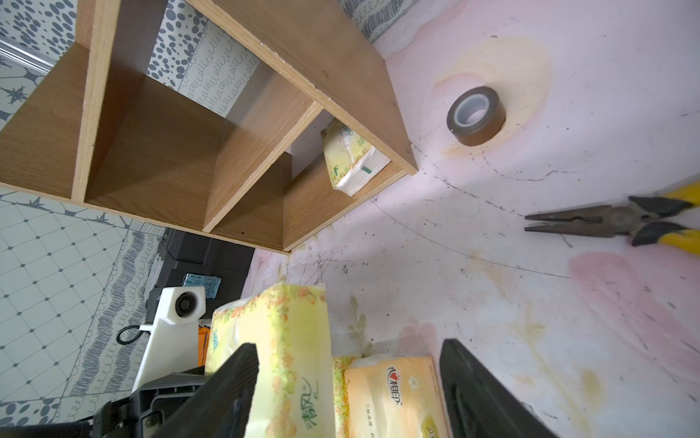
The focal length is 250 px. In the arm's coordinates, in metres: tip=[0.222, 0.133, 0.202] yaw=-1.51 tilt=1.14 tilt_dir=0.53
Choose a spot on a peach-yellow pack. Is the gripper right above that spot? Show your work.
Peach-yellow pack: at (395, 400)
Going straight down, the gripper lands at: (500, 354)
Offset right in the picture: about -0.083 m
Offset up in the picture: about -0.036 m
Picture right, in the arm's axes = (cos(yaw), sin(yaw)) = (cos(-1.51), sin(-1.51)) = (0.061, -0.998)
Picture up, in the arm's axes = (-sin(yaw), cos(yaw)) = (0.998, 0.061)
Move = offset right * picture right + offset up * picture up = -0.083 * (0.061, -0.998) + (-0.036) * (0.998, 0.061) = (-0.041, 0.081) m
Target = tip + move = (0.222, 0.133) + (-0.041, 0.081) = (0.181, 0.214) m
Distance to move = sqrt((-0.041)^2 + 0.081^2) = 0.091 m
Lined up (within 0.02 m)? 0.091 >= 0.02, so no
